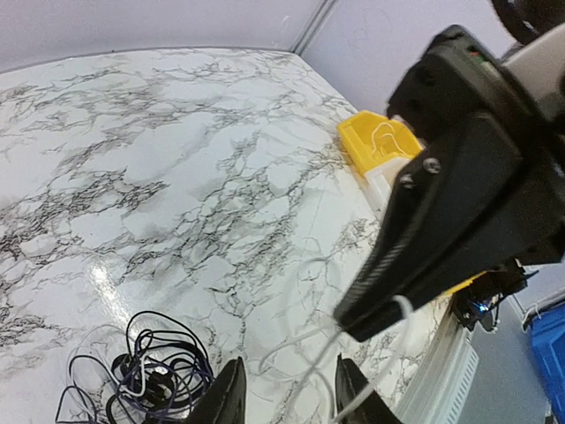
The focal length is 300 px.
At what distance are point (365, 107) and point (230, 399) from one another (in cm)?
81.0

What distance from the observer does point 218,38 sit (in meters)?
0.595

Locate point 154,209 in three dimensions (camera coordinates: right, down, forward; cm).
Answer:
(-14.6, -0.9, 30.6)

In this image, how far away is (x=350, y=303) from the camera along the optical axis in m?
0.091

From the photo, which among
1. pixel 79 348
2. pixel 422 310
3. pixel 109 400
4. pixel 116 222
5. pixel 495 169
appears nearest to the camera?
pixel 495 169

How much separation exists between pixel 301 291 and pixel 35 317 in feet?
0.920

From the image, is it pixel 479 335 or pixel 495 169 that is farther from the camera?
pixel 479 335

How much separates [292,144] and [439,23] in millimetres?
493

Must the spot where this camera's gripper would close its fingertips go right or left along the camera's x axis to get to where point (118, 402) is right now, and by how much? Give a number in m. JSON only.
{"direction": "left", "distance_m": 0.141}

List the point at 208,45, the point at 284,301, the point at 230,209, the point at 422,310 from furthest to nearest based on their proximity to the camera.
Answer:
the point at 208,45, the point at 422,310, the point at 230,209, the point at 284,301

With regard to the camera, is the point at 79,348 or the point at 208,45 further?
the point at 208,45

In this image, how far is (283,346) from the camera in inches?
11.40

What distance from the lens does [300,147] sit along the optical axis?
1.640ft

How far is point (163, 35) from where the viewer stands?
492mm

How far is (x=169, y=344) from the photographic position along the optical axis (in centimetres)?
23.6

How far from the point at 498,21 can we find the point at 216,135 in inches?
26.00

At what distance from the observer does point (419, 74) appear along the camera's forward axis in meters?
0.086

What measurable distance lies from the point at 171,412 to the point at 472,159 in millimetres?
268

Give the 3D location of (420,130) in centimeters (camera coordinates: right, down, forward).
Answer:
(5.9, -3.9, 12.1)

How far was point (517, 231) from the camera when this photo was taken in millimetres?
72

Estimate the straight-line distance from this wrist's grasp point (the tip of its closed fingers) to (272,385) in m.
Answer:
0.200

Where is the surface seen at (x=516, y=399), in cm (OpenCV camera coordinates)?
(48.2, 38.2, 41.8)

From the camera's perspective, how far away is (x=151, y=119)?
1.229ft

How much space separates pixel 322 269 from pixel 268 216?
96 millimetres

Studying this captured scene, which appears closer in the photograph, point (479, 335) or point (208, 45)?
point (479, 335)

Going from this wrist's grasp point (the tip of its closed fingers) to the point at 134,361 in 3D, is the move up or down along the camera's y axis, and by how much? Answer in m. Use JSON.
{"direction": "down", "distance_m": 0.065}

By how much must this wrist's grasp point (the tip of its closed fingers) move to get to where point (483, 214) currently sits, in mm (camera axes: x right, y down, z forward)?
(57, -54, -18)
